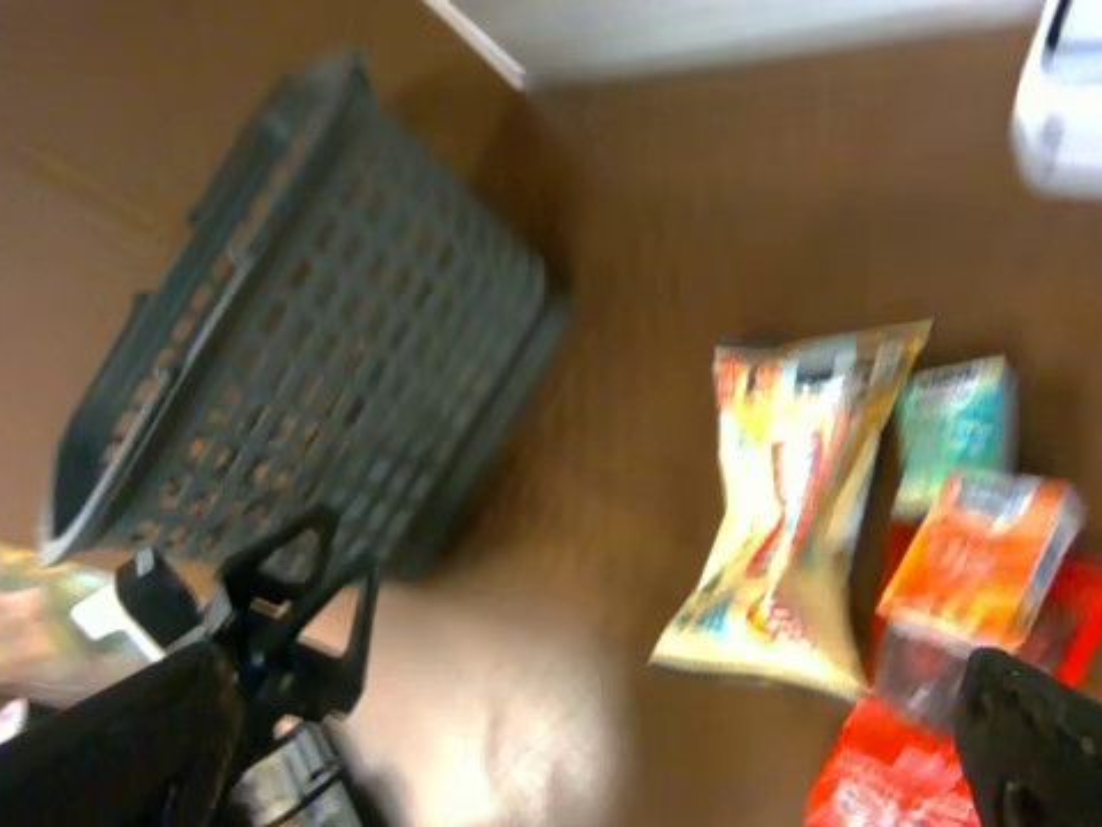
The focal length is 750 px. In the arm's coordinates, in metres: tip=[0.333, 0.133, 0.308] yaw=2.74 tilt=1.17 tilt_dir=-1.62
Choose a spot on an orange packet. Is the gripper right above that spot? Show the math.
Orange packet: pixel (995, 538)
Going straight down, the gripper lands: below the picture
Gap right in the picture: about 0.013 m
Gap up in the picture: about 0.113 m
Picture right, in the arm's axes = (cos(yaw), sin(yaw)) = (cos(2.74), sin(2.74)) = (-0.920, 0.391)
Picture up, in the arm's axes = (-sin(yaw), cos(yaw)) = (-0.391, -0.920)
Move = gap right * picture right + gap up * picture up = 0.013 * (-0.920, 0.391) + 0.113 * (-0.391, -0.920) = (-0.056, -0.099) m
New position = tip + move = (0.333, 0.133) + (-0.056, -0.099) = (0.277, 0.034) m
Length of the move = sqrt((-0.056)^2 + (-0.099)^2) = 0.114 m
Lined up (within 0.02 m)? 0.114 >= 0.02, so no
